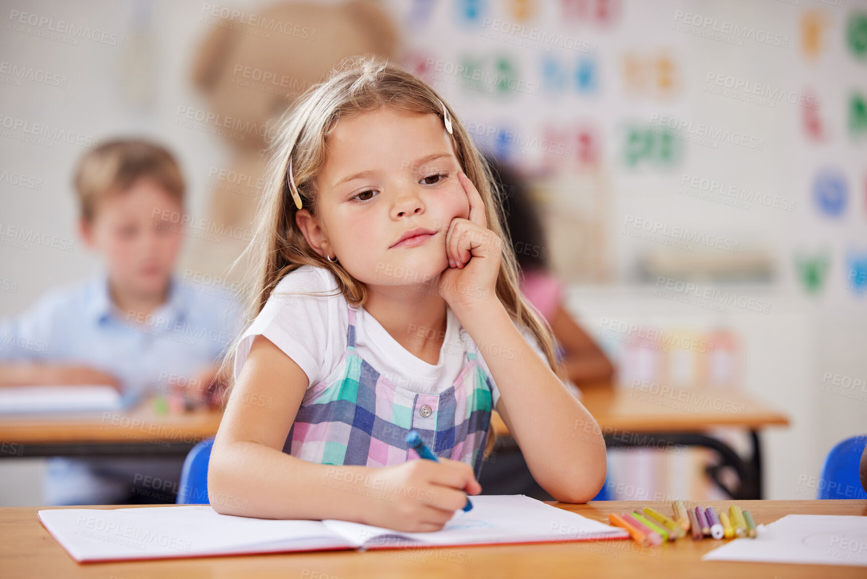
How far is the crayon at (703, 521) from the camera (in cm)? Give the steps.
Edge pixels: (698, 506), (708, 536)
True size ≈ 2.4 cm
Size in pixels = √((708 − 698)² + (536 − 506)²) = 32 px
Focal length ≈ 2100 px
Distance = focal length × true size ÷ size in pixels = 2100 × 2.4 ÷ 32 = 157.5 cm
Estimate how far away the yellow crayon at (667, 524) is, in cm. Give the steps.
Edge pixels: (645, 507), (684, 536)
True size ≈ 3.7 cm
Size in pixels = √((684 − 645)² + (536 − 507)²) = 49 px
Distance = focal length × true size ÷ size in pixels = 2100 × 3.7 ÷ 49 = 158.6 cm
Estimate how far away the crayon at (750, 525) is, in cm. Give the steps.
Edge pixels: (746, 509), (754, 538)
True size ≈ 2.2 cm
Size in pixels = √((754 − 746)² + (538 − 509)²) = 30 px
Distance = focal length × true size ÷ size in pixels = 2100 × 2.2 ÷ 30 = 154.0 cm
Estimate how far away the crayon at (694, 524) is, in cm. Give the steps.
Edge pixels: (690, 509), (698, 540)
True size ≈ 2.4 cm
Size in pixels = √((698 − 690)² + (540 − 509)²) = 32 px
Distance = focal length × true size ÷ size in pixels = 2100 × 2.4 ÷ 32 = 157.5 cm
